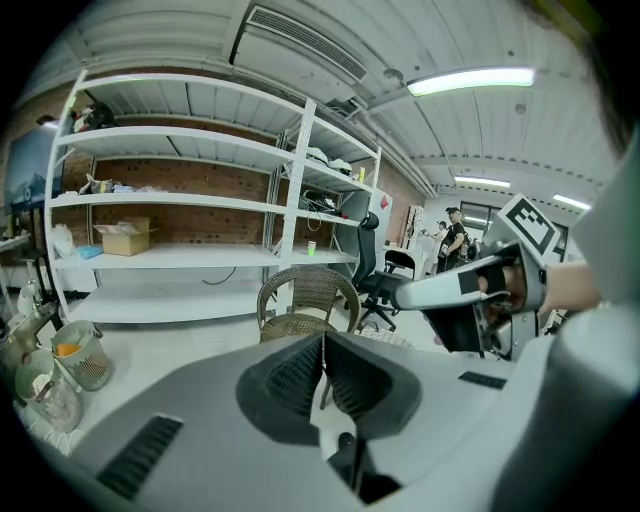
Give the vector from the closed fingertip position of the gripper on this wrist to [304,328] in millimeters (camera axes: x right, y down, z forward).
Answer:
(-97, 339, 687)

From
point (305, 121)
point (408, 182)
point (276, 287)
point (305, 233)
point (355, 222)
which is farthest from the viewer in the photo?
point (408, 182)

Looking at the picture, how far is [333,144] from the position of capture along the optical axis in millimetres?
1461

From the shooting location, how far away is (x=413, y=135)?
2.040 metres

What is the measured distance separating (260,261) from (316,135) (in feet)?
4.558

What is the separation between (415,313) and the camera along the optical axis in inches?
72.21

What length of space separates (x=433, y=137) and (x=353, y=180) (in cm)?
222.8

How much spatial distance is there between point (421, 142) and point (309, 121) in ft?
8.583

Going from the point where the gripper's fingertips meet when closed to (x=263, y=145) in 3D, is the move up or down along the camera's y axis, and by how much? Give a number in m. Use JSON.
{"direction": "up", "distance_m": 0.846}

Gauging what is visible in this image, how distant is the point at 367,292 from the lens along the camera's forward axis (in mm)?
1449

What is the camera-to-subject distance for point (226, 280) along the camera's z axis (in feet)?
4.956

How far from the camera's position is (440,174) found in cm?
305.7

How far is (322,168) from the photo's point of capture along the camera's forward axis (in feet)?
3.945

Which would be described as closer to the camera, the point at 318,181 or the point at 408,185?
the point at 318,181

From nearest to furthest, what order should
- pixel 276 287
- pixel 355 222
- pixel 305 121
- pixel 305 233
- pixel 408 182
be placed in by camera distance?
pixel 276 287, pixel 305 121, pixel 355 222, pixel 305 233, pixel 408 182

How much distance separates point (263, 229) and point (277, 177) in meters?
0.613

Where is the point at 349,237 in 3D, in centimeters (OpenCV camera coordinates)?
(40.4, -29.4, 205.9)

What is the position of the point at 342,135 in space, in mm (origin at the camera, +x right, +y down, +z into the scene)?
(212, -1187, 1206)

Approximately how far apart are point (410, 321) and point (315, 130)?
7.849 feet

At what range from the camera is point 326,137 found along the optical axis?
133.0cm

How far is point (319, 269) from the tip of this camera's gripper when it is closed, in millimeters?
847

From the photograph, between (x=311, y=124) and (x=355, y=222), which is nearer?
(x=311, y=124)

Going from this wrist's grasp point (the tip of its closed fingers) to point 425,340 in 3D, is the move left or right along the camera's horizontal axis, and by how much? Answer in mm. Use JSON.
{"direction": "right", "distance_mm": 1104}

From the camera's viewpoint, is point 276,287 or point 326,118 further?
point 326,118

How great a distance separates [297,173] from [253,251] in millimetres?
800

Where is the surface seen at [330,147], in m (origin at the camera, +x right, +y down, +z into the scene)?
(0.118, -1.312, 1.539)

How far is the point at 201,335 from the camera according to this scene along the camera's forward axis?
93.9 cm
